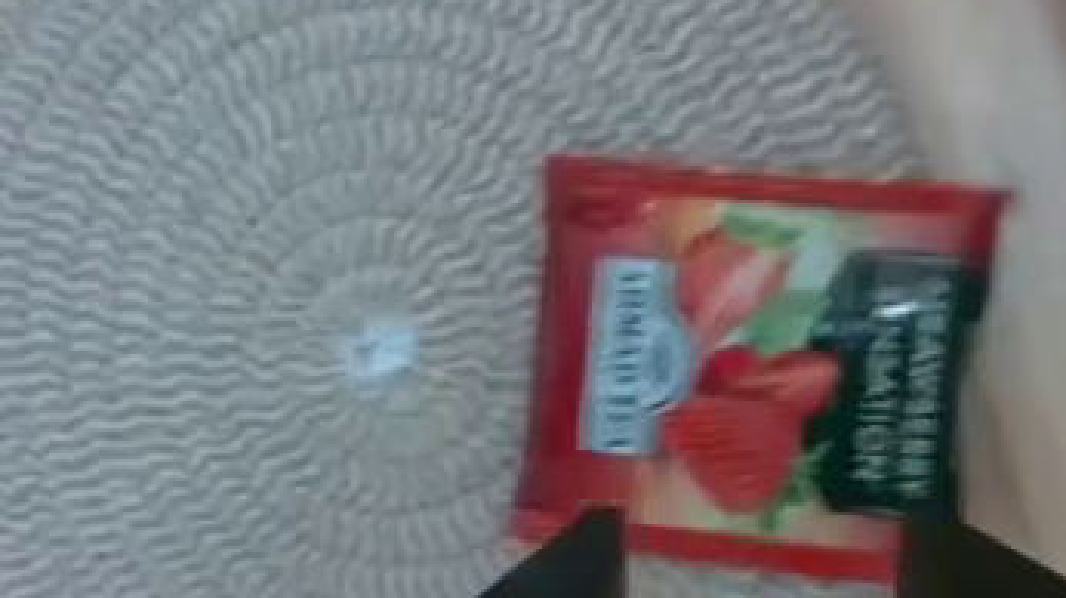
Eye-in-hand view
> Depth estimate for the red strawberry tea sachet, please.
161 mm
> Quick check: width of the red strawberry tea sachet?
68 mm
